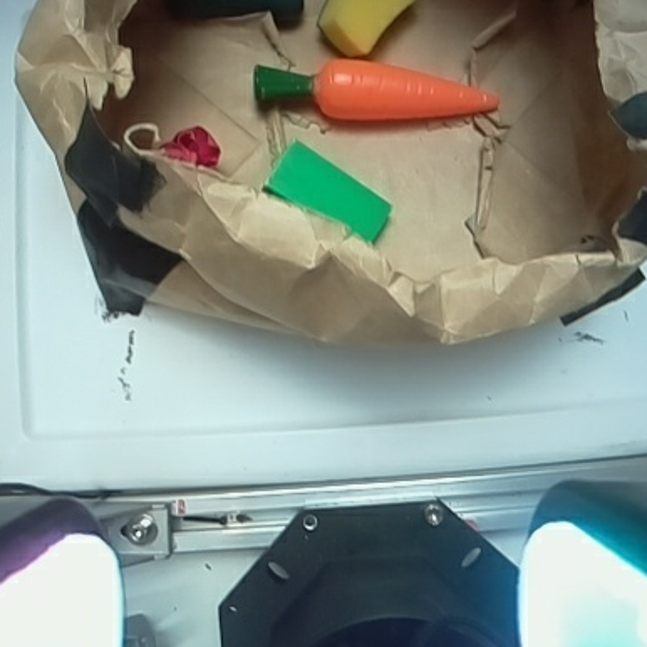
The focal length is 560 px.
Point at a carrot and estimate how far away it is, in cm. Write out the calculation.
Position in the image: (401, 89)
Edges: (255, 89), (476, 89)
Span in the image = 476 - 255 = 221 px
Real span ≈ 11.0 cm
Distance from the camera = focal length × real span / span in the image = 560 × 11.0 / 221 = 27.9 cm
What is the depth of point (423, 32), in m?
0.284
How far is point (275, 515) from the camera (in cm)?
26.7
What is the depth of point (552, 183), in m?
0.278
